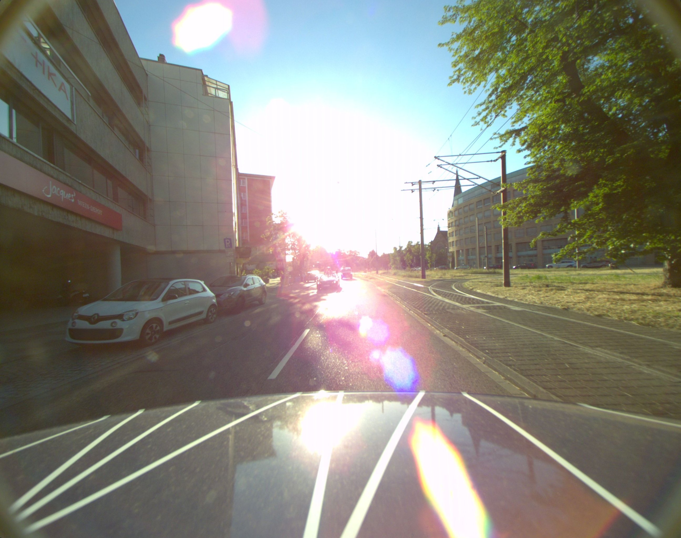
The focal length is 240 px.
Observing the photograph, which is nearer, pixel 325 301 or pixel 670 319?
pixel 670 319

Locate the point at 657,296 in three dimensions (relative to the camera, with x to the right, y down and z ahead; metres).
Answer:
(9.45, 0.75, 7.17)

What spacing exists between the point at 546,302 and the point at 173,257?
75.5ft

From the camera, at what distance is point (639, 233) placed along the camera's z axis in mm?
7033

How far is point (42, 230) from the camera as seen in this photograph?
9.20m

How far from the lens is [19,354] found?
17.6ft

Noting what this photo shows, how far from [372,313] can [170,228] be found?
18.6m

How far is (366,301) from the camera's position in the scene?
11.9 m

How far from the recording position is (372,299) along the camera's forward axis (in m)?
12.6

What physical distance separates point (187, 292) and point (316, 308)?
5115mm

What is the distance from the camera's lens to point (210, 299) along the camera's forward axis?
8125 mm

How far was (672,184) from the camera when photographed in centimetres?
731

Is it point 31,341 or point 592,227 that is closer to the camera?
point 31,341

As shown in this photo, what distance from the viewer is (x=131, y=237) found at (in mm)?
14668

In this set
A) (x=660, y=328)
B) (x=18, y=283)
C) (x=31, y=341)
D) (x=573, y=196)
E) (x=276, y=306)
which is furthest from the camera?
(x=18, y=283)

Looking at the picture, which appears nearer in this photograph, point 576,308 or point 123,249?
point 576,308

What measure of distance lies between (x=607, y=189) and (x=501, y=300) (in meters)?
4.86

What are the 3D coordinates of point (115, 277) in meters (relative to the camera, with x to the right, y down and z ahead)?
(-13.07, 0.30, 13.83)

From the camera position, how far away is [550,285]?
36.7ft

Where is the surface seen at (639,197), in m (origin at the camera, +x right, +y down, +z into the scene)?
(8.37, -2.09, 6.72)

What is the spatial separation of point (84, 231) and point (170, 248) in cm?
916

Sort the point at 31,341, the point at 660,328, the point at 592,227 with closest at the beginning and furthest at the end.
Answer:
the point at 660,328, the point at 31,341, the point at 592,227

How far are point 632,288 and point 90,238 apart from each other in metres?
22.9
